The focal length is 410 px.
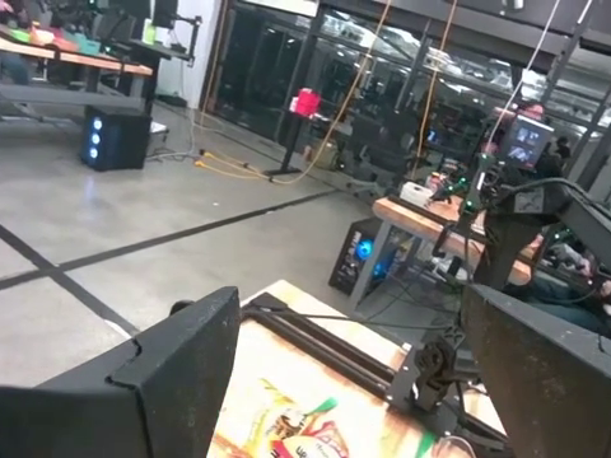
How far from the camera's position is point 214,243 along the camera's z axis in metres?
3.007

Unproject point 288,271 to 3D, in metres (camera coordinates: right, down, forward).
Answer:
(-0.120, 0.305, 2.947)

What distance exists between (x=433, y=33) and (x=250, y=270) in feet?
11.145

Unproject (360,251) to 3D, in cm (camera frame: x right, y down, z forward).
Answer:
(36.1, 14.5, 266.6)

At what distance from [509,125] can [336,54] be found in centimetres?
257.5

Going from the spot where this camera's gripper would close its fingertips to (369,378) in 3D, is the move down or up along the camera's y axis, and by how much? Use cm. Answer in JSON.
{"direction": "down", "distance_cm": 25.7}

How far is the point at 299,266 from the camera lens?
3.076 meters

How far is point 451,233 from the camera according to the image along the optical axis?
187.6 cm

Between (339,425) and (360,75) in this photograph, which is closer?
(339,425)

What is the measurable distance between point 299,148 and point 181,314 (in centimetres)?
530.7

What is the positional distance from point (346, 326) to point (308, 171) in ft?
14.752

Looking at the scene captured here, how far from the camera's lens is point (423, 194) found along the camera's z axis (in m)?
2.151

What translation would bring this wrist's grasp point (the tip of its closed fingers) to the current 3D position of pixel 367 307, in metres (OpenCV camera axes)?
(0.369, 0.464, 2.423)

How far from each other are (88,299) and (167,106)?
4266 millimetres

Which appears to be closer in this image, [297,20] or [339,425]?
[339,425]

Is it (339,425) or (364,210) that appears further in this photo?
(364,210)

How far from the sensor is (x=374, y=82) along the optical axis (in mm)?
4756

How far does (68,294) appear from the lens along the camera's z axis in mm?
2069

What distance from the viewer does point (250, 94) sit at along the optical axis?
5591mm

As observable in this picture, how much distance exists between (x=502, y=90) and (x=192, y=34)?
3359 mm

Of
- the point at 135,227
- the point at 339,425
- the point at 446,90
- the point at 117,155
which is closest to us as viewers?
the point at 339,425

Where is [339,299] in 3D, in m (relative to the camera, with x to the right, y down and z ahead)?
(0.231, 0.480, 2.793)

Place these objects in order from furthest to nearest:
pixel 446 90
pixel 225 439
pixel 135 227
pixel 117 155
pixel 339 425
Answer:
pixel 446 90
pixel 117 155
pixel 135 227
pixel 339 425
pixel 225 439

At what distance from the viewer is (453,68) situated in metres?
4.400

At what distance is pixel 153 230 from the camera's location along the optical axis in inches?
114.64

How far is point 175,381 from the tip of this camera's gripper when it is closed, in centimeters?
5.5

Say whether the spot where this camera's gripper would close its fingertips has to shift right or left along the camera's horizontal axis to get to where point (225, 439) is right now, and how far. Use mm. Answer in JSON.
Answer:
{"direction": "left", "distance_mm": 120}
